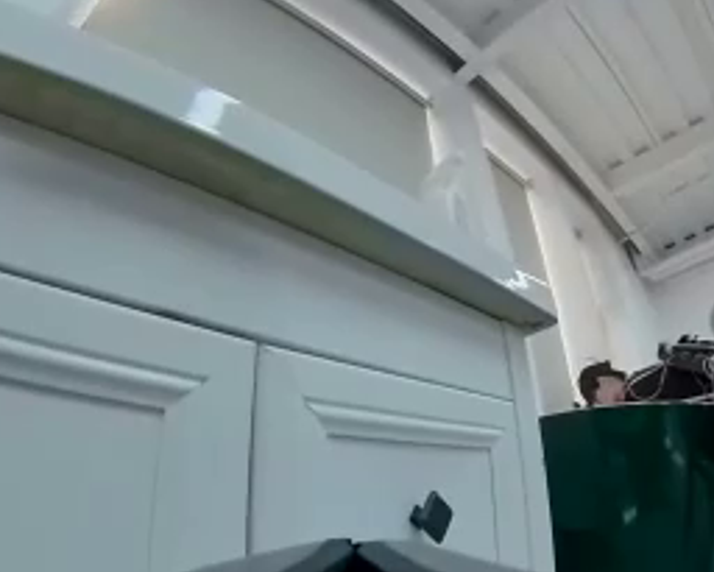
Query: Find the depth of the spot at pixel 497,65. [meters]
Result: 2.37
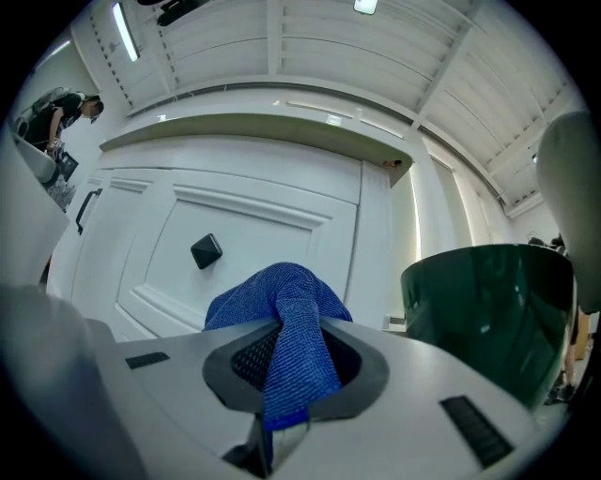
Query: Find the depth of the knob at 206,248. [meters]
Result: 0.13
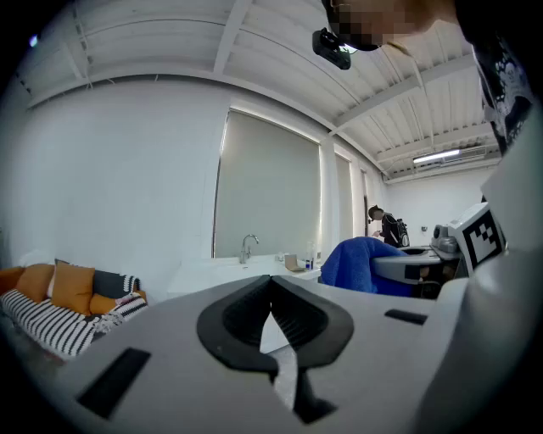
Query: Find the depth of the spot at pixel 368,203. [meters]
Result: 2.94
